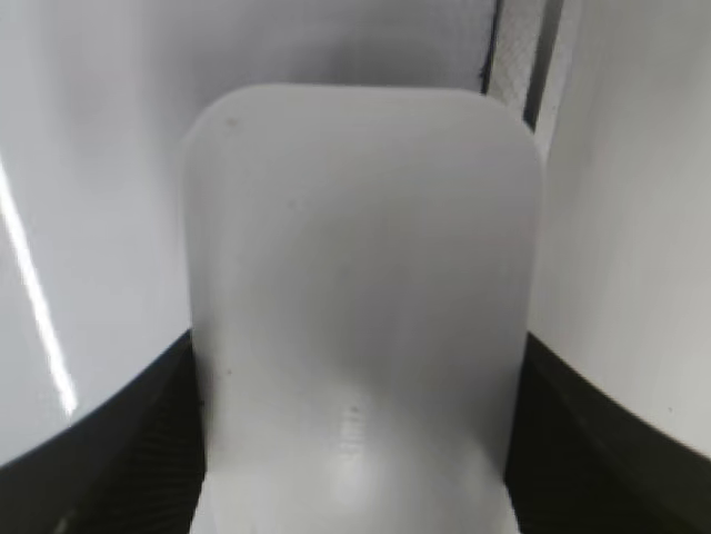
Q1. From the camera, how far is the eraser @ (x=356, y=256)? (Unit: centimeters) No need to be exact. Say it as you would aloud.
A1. ten centimetres

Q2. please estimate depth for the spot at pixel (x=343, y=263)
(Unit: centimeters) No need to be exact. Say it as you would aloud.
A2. ten centimetres

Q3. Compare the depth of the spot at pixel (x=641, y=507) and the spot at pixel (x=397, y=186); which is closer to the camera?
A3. the spot at pixel (x=641, y=507)

